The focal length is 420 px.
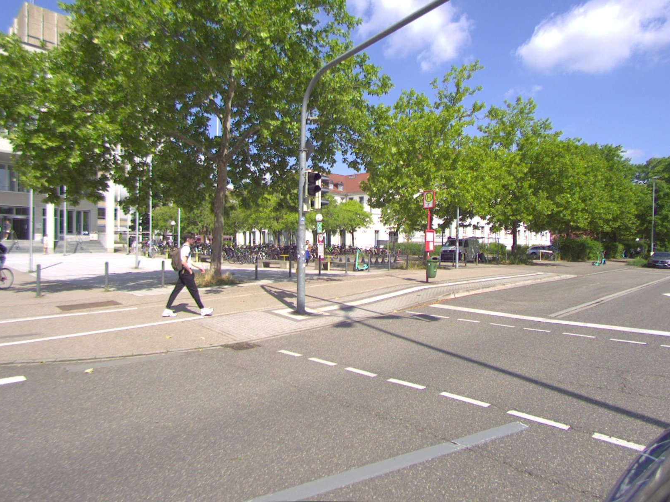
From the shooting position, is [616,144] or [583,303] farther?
[616,144]

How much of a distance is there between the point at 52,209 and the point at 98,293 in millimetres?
36007

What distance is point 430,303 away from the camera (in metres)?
11.2

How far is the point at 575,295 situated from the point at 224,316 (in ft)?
36.8

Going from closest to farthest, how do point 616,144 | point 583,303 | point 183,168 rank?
1. point 583,303
2. point 183,168
3. point 616,144

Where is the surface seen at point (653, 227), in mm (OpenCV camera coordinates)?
(33273, -2368, 44801)

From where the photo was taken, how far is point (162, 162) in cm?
1538

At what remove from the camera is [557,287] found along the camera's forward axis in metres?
15.9

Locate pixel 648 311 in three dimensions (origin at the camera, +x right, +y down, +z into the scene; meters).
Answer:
(7.69, 1.42, 10.55)

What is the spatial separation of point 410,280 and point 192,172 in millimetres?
8655

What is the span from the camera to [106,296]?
10.3 metres

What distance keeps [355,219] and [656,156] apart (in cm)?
4620

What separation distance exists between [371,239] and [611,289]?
136 ft

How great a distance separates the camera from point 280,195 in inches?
654

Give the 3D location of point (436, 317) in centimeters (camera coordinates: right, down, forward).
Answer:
(225, 143, 940)

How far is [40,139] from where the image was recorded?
9.47 m

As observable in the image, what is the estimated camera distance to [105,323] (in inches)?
304

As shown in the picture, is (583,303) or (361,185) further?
(361,185)

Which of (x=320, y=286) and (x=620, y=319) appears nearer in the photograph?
(x=620, y=319)

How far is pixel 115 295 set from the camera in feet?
34.5

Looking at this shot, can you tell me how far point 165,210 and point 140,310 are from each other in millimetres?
34849

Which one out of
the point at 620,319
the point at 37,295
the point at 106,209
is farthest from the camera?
the point at 106,209

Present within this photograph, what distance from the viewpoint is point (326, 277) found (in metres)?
15.1
